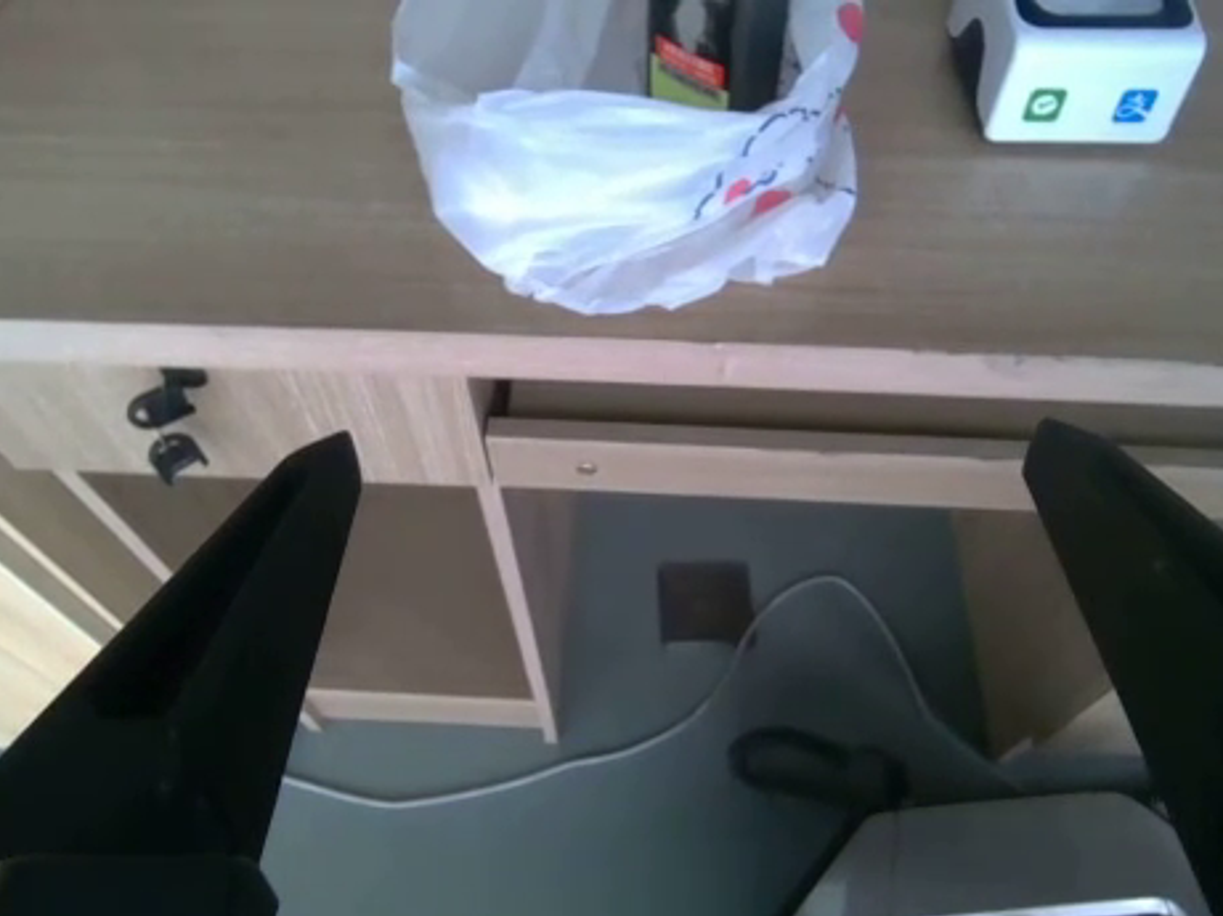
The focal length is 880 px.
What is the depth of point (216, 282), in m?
0.41
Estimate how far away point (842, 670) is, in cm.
101.8
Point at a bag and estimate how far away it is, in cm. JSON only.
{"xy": [622, 197], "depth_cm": 35.0}
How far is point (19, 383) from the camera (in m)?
0.46
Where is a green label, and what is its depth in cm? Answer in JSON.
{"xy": [1046, 102], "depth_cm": 44.0}
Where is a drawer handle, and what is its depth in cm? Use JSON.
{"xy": [163, 407], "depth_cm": 42.8}
